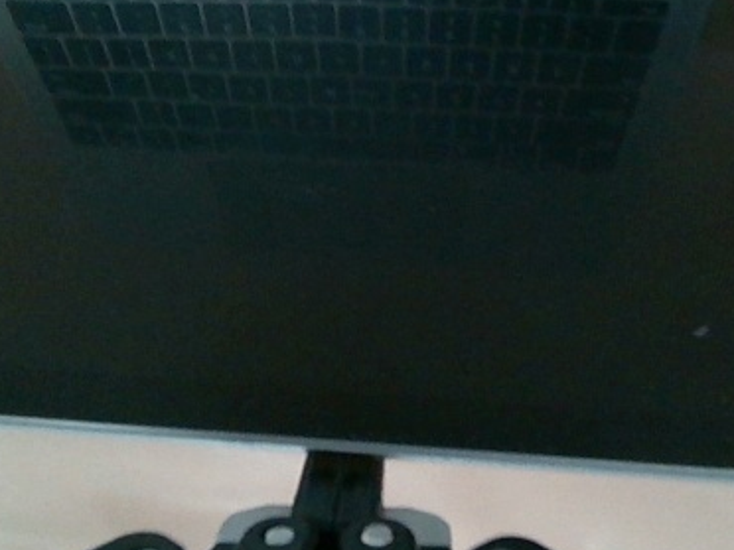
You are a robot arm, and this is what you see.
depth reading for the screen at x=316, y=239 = 17.8 cm.
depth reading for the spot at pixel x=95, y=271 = 17.4 cm.
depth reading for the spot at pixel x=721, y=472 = 13.6 cm.
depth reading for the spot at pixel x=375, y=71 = 22.2 cm.
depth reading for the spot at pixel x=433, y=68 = 22.2 cm.
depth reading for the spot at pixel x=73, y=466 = 53.4 cm.
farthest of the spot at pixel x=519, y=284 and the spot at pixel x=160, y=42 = The spot at pixel x=160, y=42.
